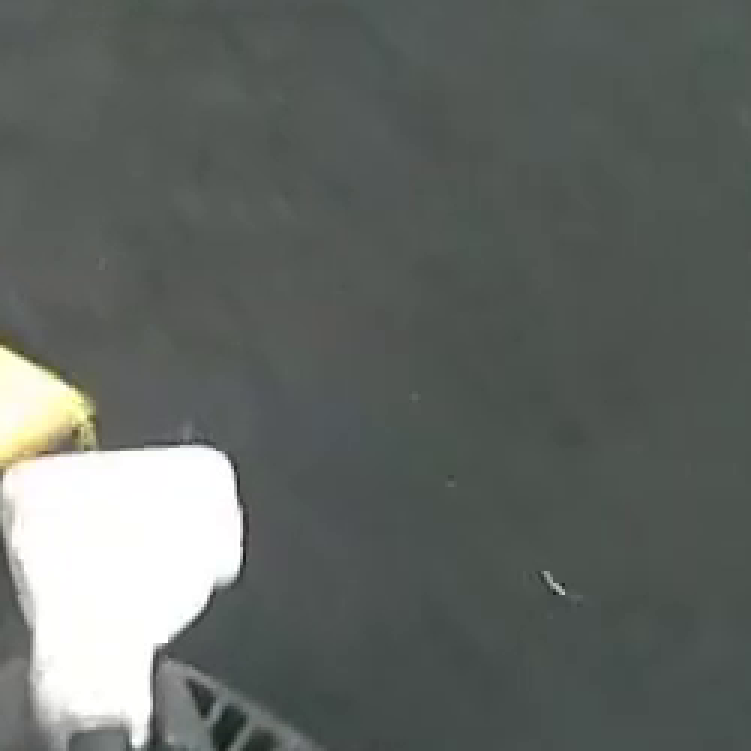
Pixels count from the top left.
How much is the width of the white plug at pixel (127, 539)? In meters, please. About 0.018 m across.
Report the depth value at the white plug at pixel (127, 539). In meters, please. I'd estimate 0.126 m.
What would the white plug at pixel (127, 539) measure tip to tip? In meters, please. Roughly 0.027 m.
